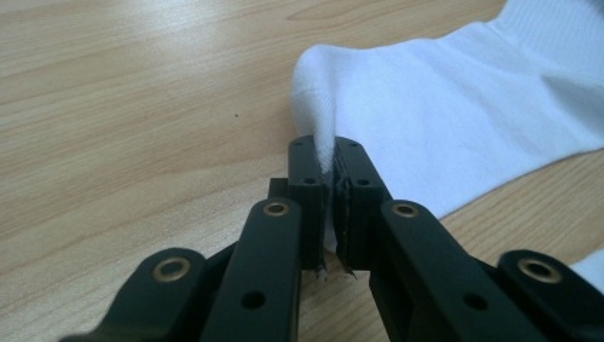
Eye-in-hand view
**Question:** What distance separates pixel (168,99) from the camera in metres?
**Answer:** 0.122 metres.

**Question:** How far does the camera sit from pixel (486,20) in metres?
**Answer:** 0.181 metres.

**Question:** What depth would a depth sensor at the camera report for pixel (433,193) in metres?
**Answer:** 0.119 metres.

